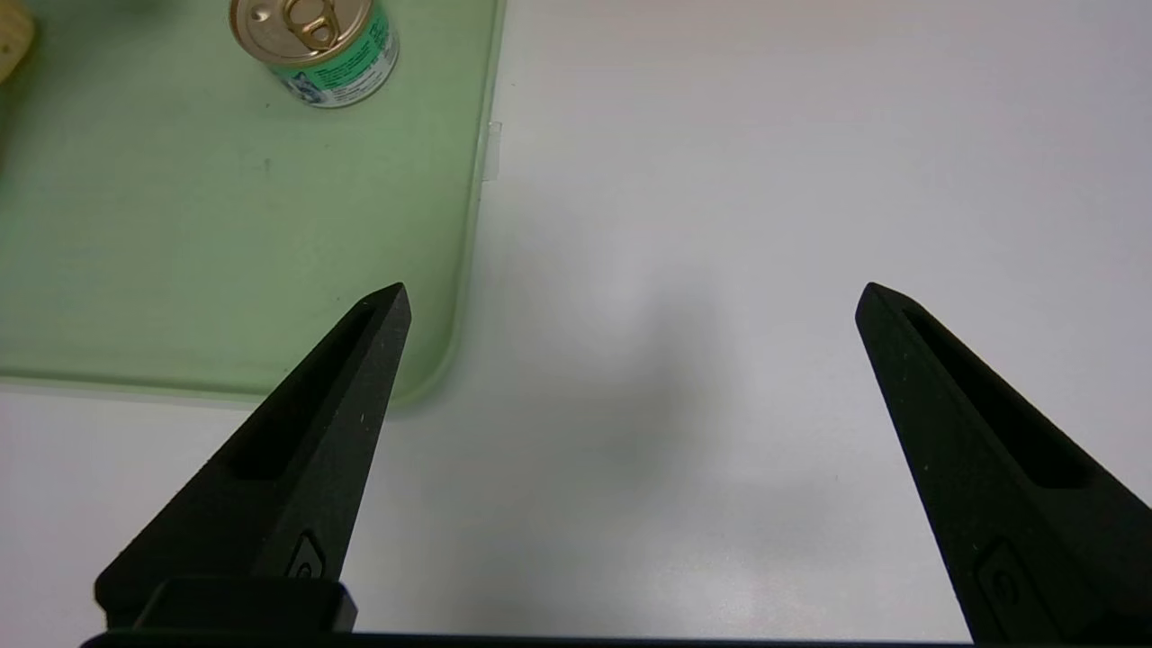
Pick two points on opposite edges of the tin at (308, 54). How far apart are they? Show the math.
Actual size ≈ 6.4 cm
Edges: (250, 54), (396, 54)
Size in pixels = 396 - 250 = 146 px
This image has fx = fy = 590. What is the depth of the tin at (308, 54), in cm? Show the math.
Depth = focal length × actual size / size in pixels = 590 × 6.4 / 146 = 25.9 cm
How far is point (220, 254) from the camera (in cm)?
26.9
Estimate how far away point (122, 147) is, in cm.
28.9
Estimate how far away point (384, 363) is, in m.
0.11
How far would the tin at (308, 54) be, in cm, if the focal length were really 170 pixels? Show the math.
Depth = focal length × actual size / size in pixels = 170 × 6.4 / 146 = 7.5 cm
